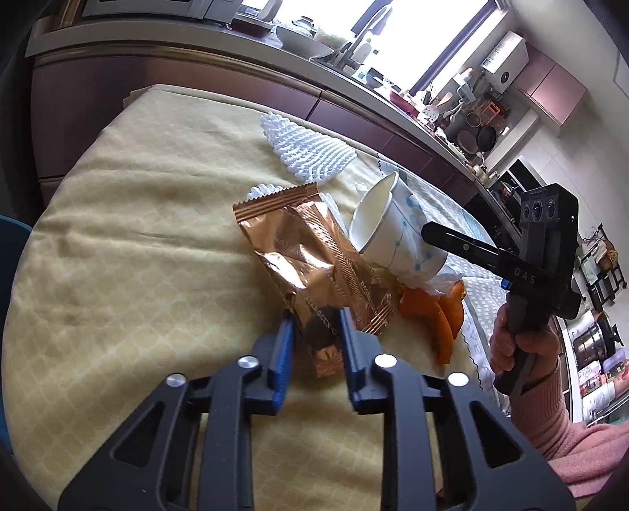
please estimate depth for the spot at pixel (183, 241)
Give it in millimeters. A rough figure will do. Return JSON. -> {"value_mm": 125}
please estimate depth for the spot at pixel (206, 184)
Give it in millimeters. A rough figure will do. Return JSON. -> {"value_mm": 158}
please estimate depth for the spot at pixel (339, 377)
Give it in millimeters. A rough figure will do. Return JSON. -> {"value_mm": 126}
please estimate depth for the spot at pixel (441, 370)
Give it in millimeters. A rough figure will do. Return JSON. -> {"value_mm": 176}
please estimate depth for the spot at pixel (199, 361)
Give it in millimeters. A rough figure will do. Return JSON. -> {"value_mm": 92}
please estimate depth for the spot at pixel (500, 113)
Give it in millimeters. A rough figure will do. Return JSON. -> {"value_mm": 1375}
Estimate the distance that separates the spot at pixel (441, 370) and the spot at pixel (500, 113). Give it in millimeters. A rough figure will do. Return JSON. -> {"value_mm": 2329}
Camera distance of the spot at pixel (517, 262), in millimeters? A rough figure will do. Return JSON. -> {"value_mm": 129}
